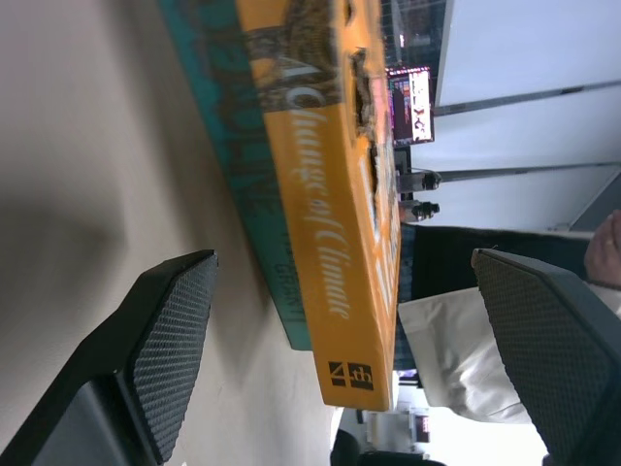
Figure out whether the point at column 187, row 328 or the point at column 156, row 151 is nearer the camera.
the point at column 187, row 328
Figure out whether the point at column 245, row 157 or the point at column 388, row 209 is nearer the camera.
the point at column 245, row 157
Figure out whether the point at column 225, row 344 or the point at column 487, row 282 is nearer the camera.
the point at column 487, row 282
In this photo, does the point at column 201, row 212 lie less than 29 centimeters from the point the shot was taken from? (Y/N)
Y
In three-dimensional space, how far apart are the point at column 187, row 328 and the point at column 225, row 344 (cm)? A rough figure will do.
7 centimeters
